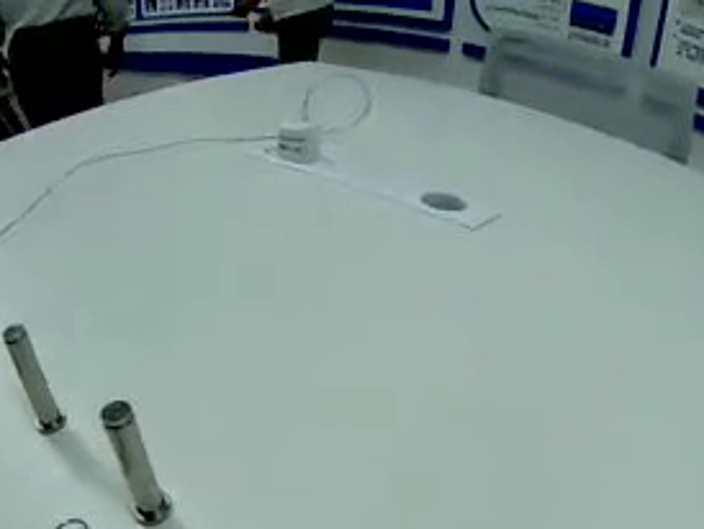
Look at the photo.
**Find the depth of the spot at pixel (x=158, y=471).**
0.213 m

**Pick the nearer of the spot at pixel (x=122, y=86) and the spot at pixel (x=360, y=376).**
the spot at pixel (x=360, y=376)

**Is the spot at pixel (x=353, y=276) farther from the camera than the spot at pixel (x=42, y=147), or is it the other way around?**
the spot at pixel (x=42, y=147)

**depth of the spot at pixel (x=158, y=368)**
0.271 m

